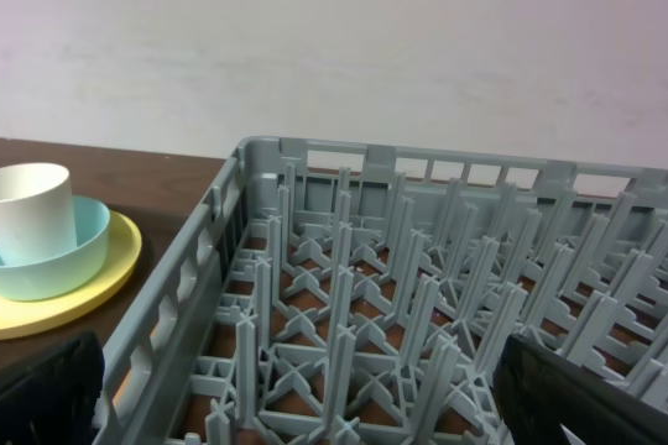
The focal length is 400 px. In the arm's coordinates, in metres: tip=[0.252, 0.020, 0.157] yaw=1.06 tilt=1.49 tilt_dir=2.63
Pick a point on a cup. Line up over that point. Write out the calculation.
Cup: at (17, 208)
Where the gripper would land: below the picture
Error right in the picture ≈ -0.212 m
Error up in the picture ≈ 0.203 m
Picture right, in the arm's axes = (cos(yaw), sin(yaw)) = (cos(1.06), sin(1.06)) = (0.489, 0.872)
Picture up, in the arm's axes = (-sin(yaw), cos(yaw)) = (-0.872, 0.489)
Move = error right · picture right + error up · picture up = -0.212 · (0.489, 0.872) + 0.203 · (-0.872, 0.489) = (-0.281, -0.086) m
Target = tip + move = (0.252, 0.020) + (-0.281, -0.086) = (-0.029, -0.066) m
Distance to move = √((-0.281)² + (-0.086)²) = 0.294 m
Lined up already (within 0.02 m)? 0.294 ≥ 0.02, so no
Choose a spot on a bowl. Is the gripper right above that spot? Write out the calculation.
Bowl: at (31, 282)
Where the gripper would land: below the picture
Error right in the picture ≈ -0.208 m
Error up in the picture ≈ 0.183 m
Picture right, in the arm's axes = (cos(yaw), sin(yaw)) = (cos(1.06), sin(1.06)) = (0.489, 0.872)
Picture up, in the arm's axes = (-sin(yaw), cos(yaw)) = (-0.872, 0.489)
Move = error right · picture right + error up · picture up = -0.208 · (0.489, 0.872) + 0.183 · (-0.872, 0.489) = (-0.261, -0.092) m
Target = tip + move = (0.252, 0.020) + (-0.261, -0.092) = (-0.009, -0.072) m
Distance to move = √((-0.261)² + (-0.092)²) = 0.277 m
Lined up (within 0.02 m)? 0.277 ≥ 0.02, so no
